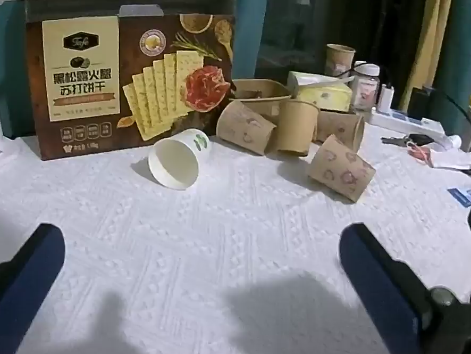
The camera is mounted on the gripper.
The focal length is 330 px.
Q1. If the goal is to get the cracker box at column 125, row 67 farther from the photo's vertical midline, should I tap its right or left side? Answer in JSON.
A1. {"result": "right"}

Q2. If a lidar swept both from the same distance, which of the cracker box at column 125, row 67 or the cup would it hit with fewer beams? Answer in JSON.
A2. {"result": "the cup"}

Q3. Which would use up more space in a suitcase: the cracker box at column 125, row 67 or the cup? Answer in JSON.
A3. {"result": "the cracker box"}

